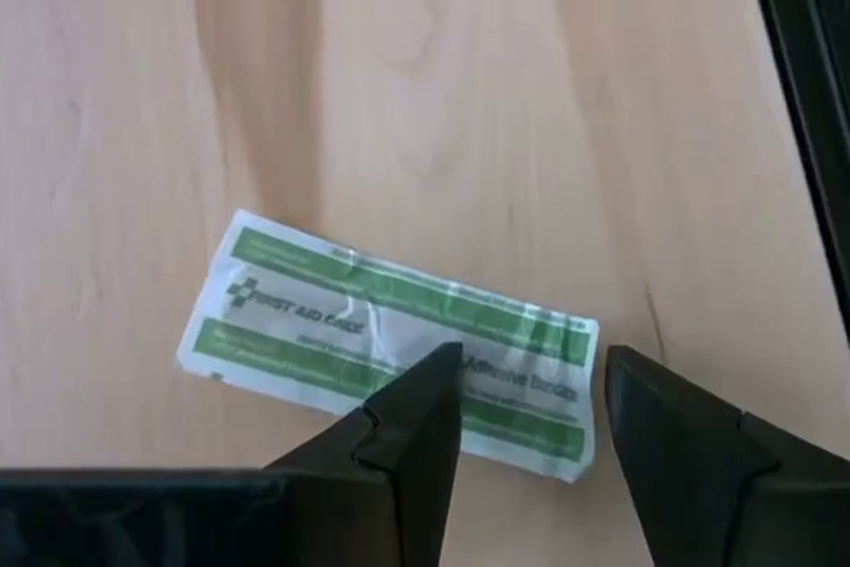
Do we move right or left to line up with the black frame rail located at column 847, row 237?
right
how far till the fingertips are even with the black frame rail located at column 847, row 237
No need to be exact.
2 cm
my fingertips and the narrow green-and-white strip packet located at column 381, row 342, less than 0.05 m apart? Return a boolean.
true
